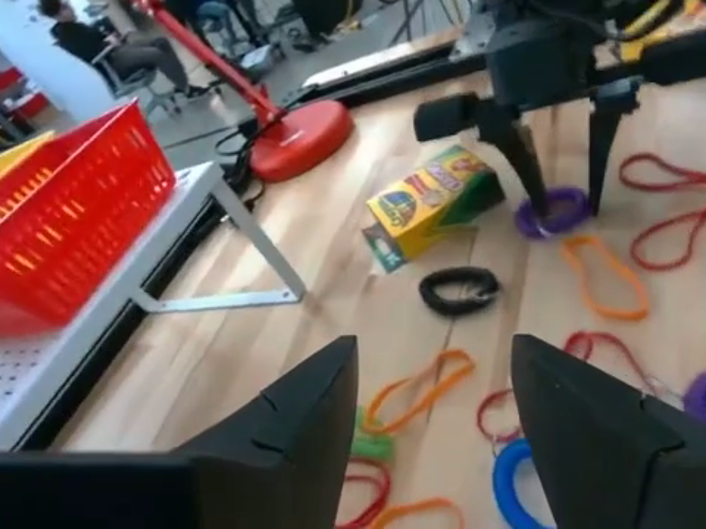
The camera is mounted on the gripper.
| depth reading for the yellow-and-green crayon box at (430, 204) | 38 cm |
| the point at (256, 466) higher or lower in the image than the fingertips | lower |
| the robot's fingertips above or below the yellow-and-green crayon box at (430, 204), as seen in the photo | below |
